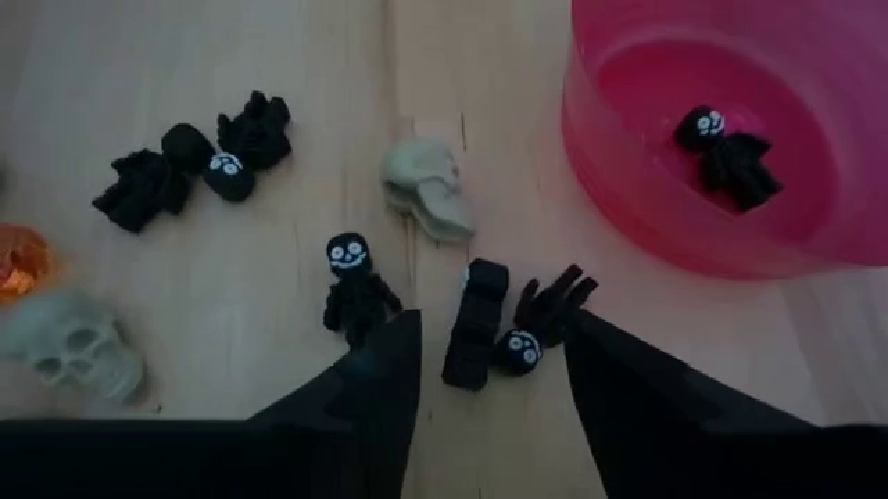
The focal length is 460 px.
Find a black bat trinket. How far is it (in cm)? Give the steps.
Pixel: (507, 333)
Opposite edges: (506, 373), (575, 264)
Apparent size = √((575 - 506)² + (373 - 264)²) = 129 px
Physical size ≈ 3.8 cm
Distance from the camera = focal length · physical size / apparent size = 460 · 3.8 / 129 = 13.6 cm
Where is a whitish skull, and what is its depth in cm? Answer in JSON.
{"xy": [432, 187], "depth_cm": 12.6}
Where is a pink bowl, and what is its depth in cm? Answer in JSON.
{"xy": [722, 139], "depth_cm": 13.8}
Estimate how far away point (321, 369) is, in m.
0.122
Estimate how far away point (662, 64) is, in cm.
16.3
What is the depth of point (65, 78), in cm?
15.0
